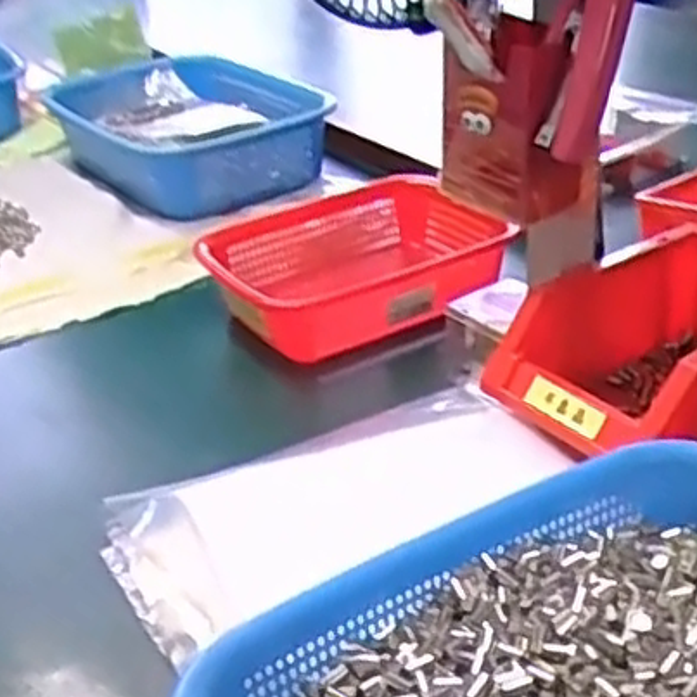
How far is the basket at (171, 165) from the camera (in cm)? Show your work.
Edge pixels: (66, 142), (335, 101)
True size ≈ 26.4 cm
Size in pixels = √((335 − 66)² + (142 − 101)²) = 272 px
Focal length ≈ 1050 px
Distance = focal length × true size ÷ size in pixels = 1050 × 26.4 ÷ 272 = 101.9 cm
